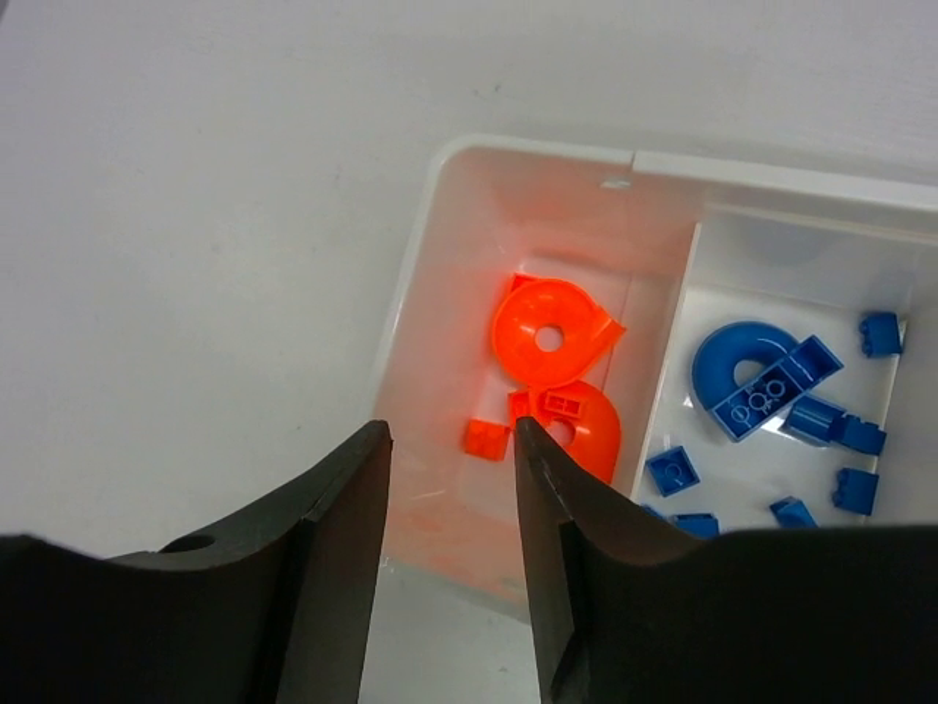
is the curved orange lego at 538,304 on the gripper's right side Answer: yes
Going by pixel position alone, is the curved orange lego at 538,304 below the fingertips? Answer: no
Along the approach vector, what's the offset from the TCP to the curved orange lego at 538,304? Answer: about 10 cm
